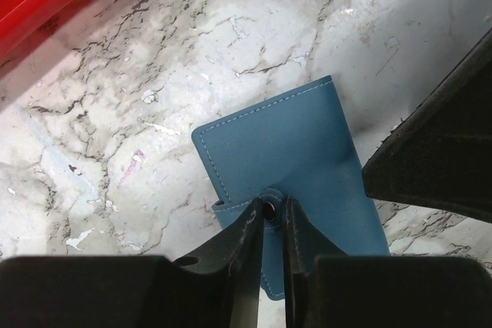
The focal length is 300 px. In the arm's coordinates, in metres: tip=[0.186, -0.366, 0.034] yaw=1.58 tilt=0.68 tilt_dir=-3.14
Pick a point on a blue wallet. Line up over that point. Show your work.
Blue wallet: at (275, 149)
Where the gripper would land: (275, 204)
Gap right in the picture ≈ 0.000 m
Gap up in the picture ≈ 0.027 m
Picture right, in the arm's axes = (cos(yaw), sin(yaw)) = (cos(1.58), sin(1.58)) = (-0.009, 1.000)
Picture up, in the arm's axes = (-sin(yaw), cos(yaw)) = (-1.000, -0.009)
Move = gap right × picture right + gap up × picture up = 0.000 × (-0.009, 1.000) + 0.027 × (-1.000, -0.009) = (-0.027, 0.000) m
New position = tip + move = (0.186, -0.366) + (-0.027, 0.000) = (0.159, -0.366) m
Length of the move = √((-0.027)² + 0.000²) = 0.027 m
Lined up before the move (within 0.02 m)? 0.027 ≥ 0.02, so no
